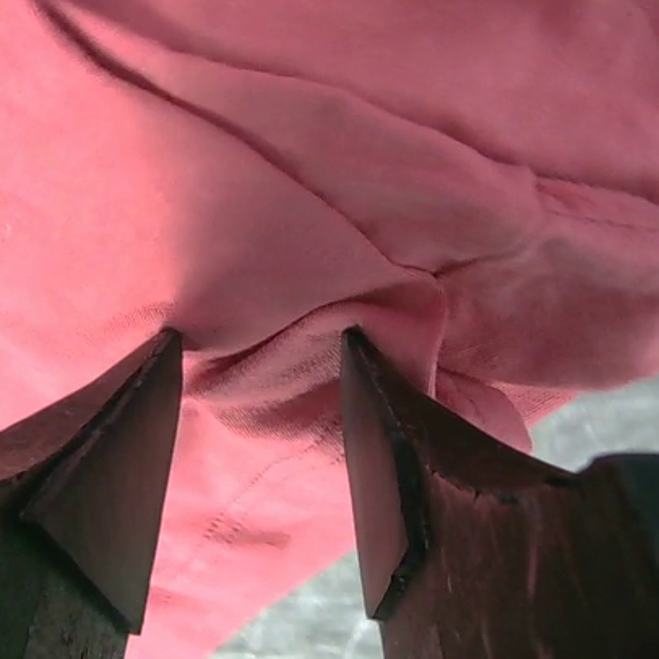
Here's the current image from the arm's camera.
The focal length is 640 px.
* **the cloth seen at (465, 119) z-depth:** 5 inches.
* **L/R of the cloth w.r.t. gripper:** Right.
